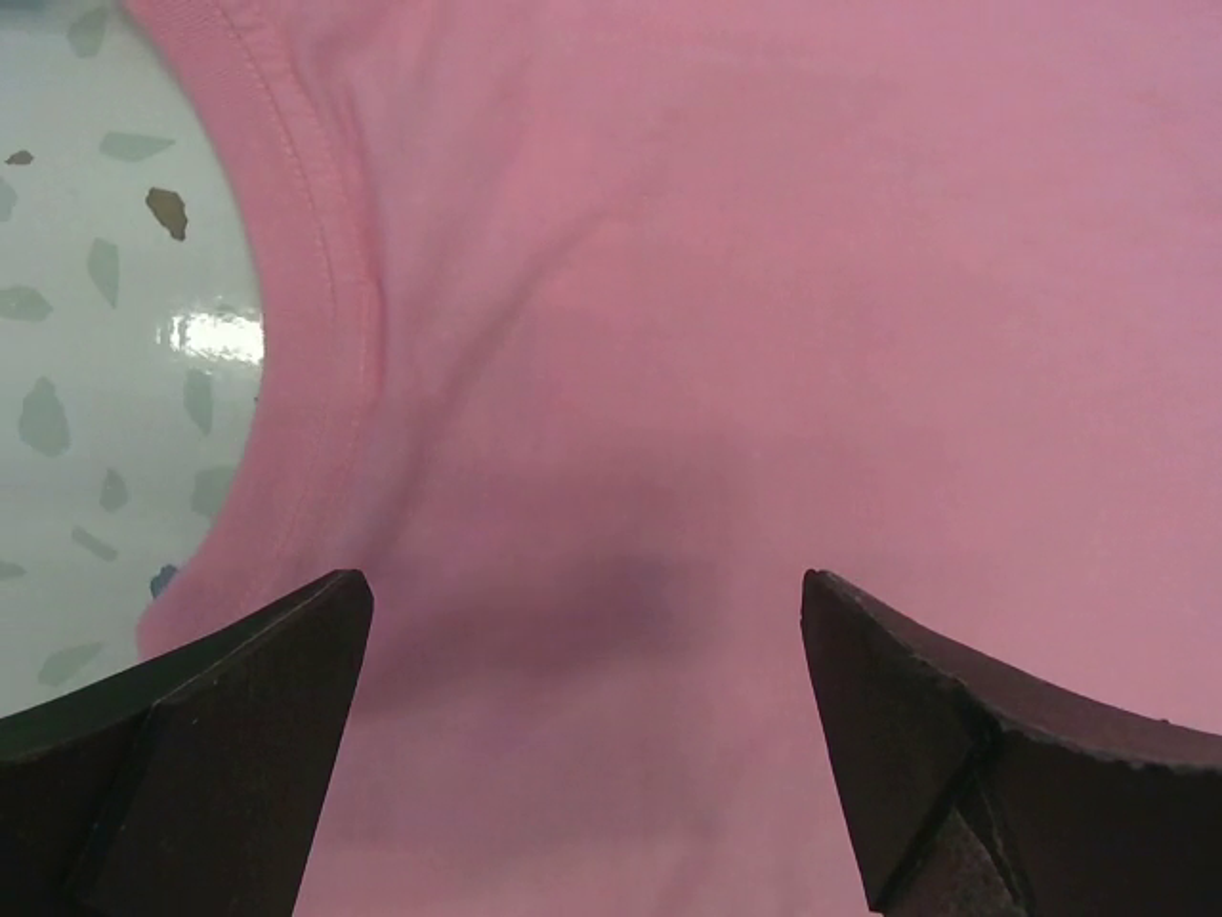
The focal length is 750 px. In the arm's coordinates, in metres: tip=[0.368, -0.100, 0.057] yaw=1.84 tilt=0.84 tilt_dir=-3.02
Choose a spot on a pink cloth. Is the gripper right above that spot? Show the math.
Pink cloth: at (676, 304)
Where the gripper would land: (560, 558)
Gap right in the image ≈ 0.029 m
Gap up in the image ≈ 0.066 m
Image right, in the arm's axes = (cos(yaw), sin(yaw)) = (cos(1.84), sin(1.84)) = (-0.266, 0.964)
Image up, in the arm's axes = (-sin(yaw), cos(yaw)) = (-0.964, -0.266)
Move = gap right × image right + gap up × image up = 0.029 × (-0.266, 0.964) + 0.066 × (-0.964, -0.266) = (-0.071, 0.010) m
Goal = tip + move = (0.368, -0.100) + (-0.071, 0.010) = (0.297, -0.090) m
Distance to move = √((-0.071)² + 0.010²) = 0.072 m
Lined up (within 0.02 m)? 0.072 ≥ 0.02, so no
